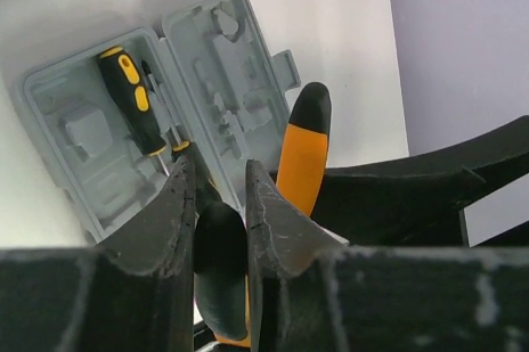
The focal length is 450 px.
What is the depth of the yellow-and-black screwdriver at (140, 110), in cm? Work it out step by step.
True span ~ 2.1 cm
Edges: (125, 119), (150, 106)
Span in the image = sqrt((150 - 125)**2 + (119 - 106)**2) = 28 px
Depth = focal length * true span / span in the image = 450 * 2.1 / 28 = 33.8 cm
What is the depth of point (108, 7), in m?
0.344
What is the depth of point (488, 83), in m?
0.725
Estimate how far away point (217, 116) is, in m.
0.408
